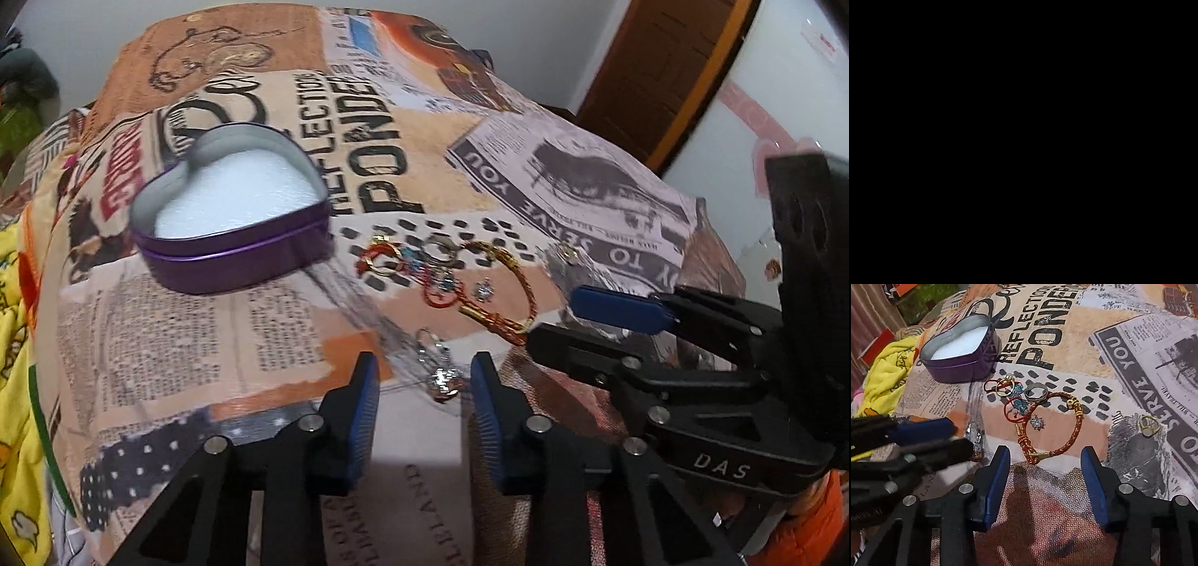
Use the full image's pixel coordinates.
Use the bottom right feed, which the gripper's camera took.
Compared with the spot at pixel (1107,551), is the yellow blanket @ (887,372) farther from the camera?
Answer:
Yes.
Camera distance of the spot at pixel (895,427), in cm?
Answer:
Approximately 13.9 cm.
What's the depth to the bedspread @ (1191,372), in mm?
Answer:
The camera is 142 mm from the bedspread @ (1191,372).
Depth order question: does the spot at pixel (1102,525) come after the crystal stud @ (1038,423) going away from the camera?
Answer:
No.
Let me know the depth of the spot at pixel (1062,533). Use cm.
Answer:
About 11.3 cm.
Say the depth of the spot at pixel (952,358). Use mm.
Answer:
182 mm from the camera.
